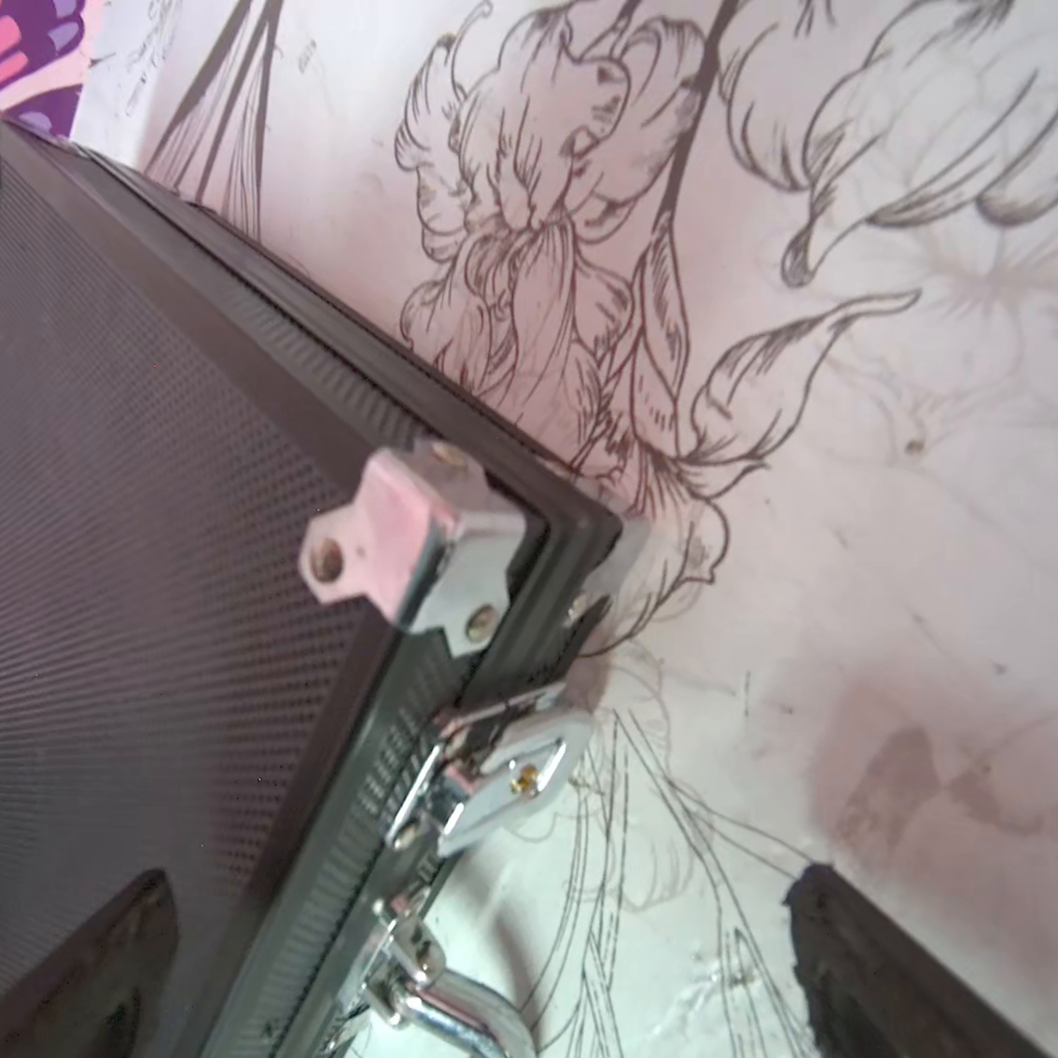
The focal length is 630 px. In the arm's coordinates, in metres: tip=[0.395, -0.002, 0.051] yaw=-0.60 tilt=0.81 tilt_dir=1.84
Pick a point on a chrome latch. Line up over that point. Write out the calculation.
Chrome latch: at (504, 774)
Going straight down, the gripper lands at: (614, 820)
Gap right in the image: about -0.006 m
Gap up in the image: about 0.014 m
Image right, in the arm's axes = (cos(yaw), sin(yaw)) = (cos(-0.60), sin(-0.60)) = (0.825, -0.565)
Image up, in the arm's axes = (-sin(yaw), cos(yaw)) = (0.565, 0.825)
Move = gap right * image right + gap up * image up = -0.006 * (0.825, -0.565) + 0.014 * (0.565, 0.825) = (0.003, 0.015) m
Target = tip + move = (0.395, -0.002) + (0.003, 0.015) = (0.398, 0.013) m
Distance to move = sqrt(0.003^2 + 0.015^2) = 0.015 m
Lined up before moving (within 0.02 m)? 0.015 < 0.02, so yes
